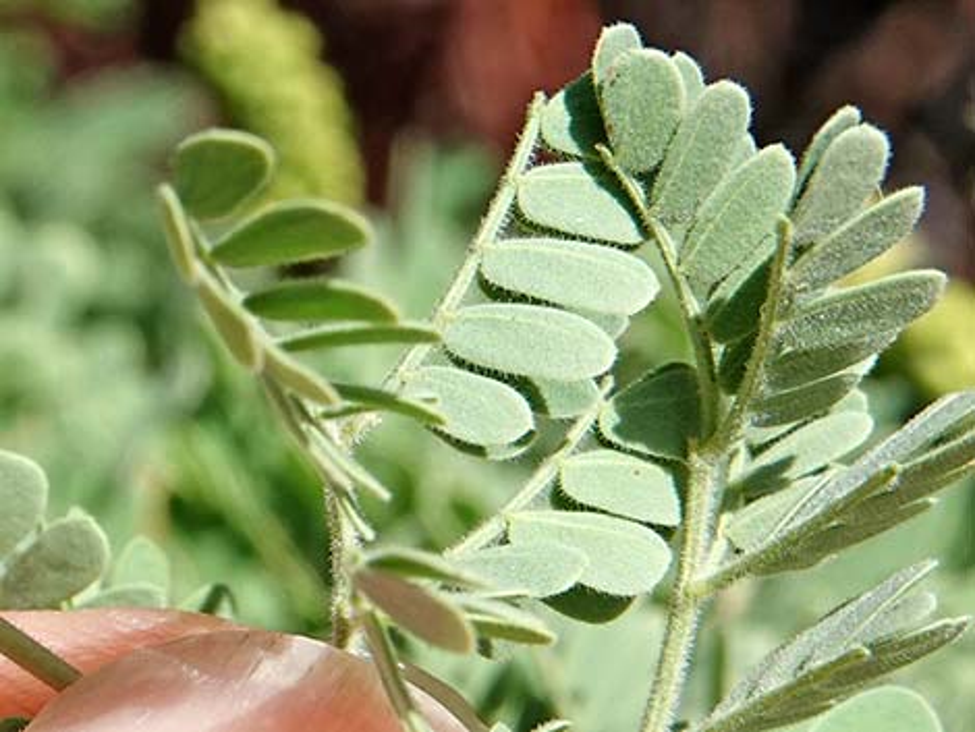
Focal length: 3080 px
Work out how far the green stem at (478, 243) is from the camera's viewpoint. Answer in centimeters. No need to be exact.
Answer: That's 13 cm.
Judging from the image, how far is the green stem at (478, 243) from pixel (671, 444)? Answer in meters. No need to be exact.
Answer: 0.01 m or so.
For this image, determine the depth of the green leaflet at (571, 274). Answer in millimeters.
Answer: The depth is 126 mm.
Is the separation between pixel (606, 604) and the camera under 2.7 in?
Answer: Nope
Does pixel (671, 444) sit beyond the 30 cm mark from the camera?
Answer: Nope
